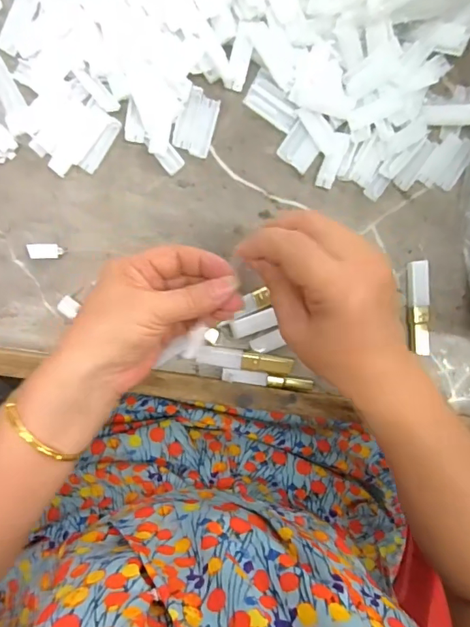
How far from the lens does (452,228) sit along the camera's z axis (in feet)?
1.34

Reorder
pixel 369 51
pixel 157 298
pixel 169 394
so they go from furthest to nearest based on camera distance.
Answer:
pixel 369 51
pixel 169 394
pixel 157 298

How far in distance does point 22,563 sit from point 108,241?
0.29m

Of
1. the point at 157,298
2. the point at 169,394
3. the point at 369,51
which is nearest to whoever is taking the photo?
the point at 157,298

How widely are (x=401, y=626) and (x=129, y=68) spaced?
40.3 centimetres

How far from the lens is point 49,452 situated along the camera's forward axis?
27.1 centimetres

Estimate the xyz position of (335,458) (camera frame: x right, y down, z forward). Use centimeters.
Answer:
(9.6, 14.4, 43.9)

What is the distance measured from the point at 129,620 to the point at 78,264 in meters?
0.26

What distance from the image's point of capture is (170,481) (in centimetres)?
36.6

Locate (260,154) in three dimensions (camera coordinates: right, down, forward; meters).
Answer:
(0.018, -0.117, 0.392)

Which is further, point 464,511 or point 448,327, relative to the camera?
point 448,327

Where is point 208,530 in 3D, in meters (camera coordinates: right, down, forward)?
(-0.016, 0.135, 0.268)

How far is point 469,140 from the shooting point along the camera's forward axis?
0.41 meters

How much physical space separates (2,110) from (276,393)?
0.28 m

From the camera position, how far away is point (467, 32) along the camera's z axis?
0.38m

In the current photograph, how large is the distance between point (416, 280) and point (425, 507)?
179 millimetres

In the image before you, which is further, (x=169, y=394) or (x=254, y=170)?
(x=254, y=170)

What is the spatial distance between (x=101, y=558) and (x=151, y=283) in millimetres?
171

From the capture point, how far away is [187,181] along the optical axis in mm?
381

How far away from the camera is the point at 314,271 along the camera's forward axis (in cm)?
25.6

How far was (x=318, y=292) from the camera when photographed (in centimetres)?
25.6

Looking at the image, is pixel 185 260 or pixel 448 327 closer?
pixel 185 260

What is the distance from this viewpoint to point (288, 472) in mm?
418
